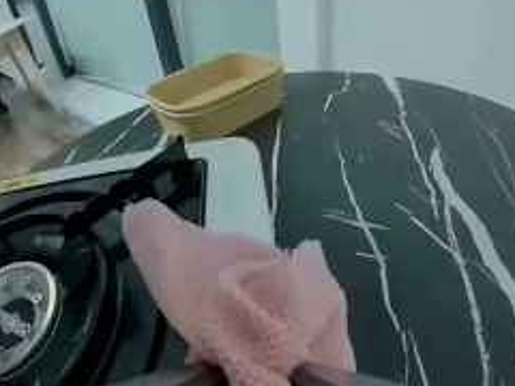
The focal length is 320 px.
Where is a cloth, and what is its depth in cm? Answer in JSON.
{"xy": [241, 299], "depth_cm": 9.6}
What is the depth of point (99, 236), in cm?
15.9
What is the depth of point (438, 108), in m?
0.39
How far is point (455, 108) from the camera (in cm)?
38.6
